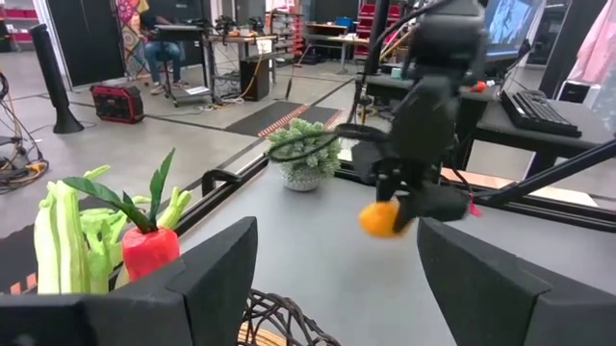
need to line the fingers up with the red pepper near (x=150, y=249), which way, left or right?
left

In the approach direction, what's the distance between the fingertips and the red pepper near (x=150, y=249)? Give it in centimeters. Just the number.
10.0

